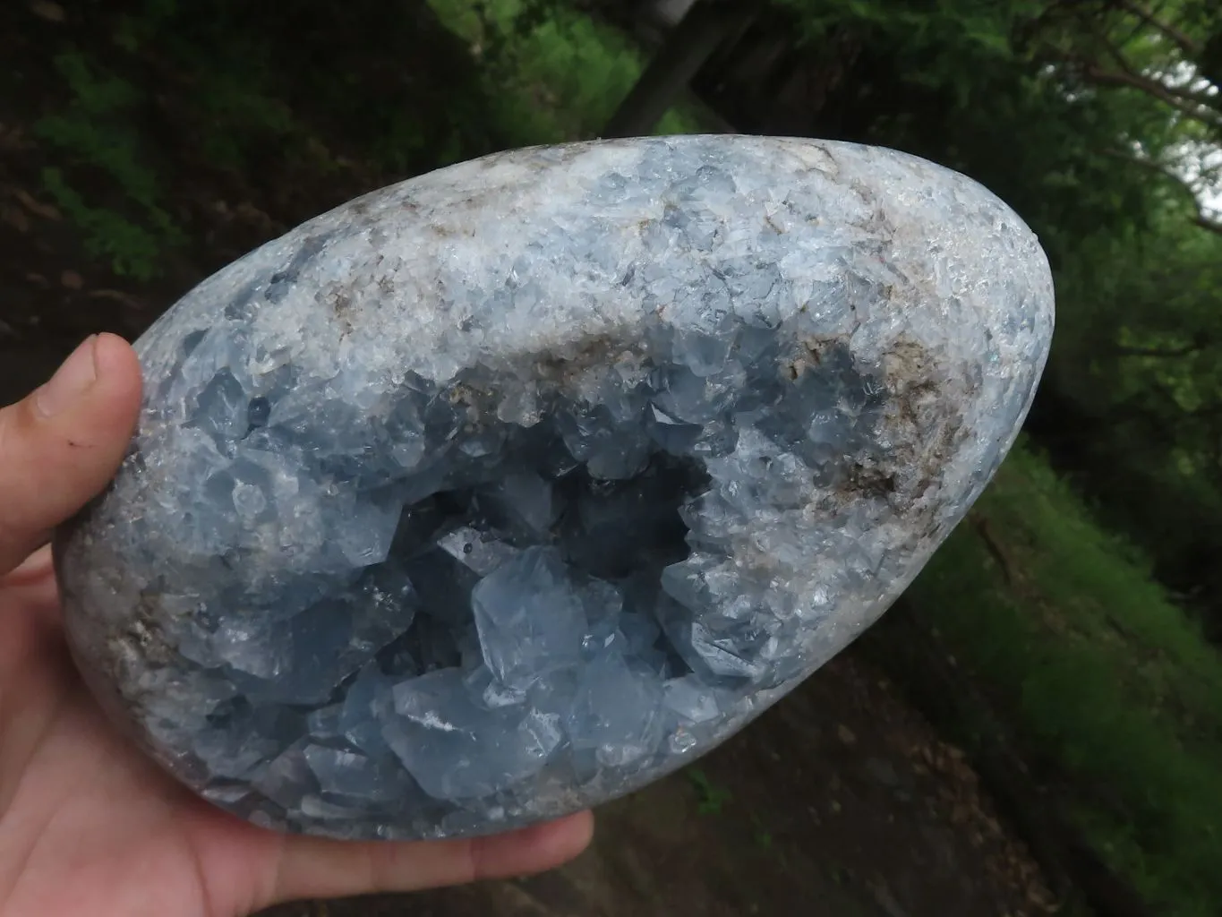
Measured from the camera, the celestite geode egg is 0.23m away.
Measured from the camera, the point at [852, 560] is 0.23m away.
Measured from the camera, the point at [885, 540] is 0.23m away.
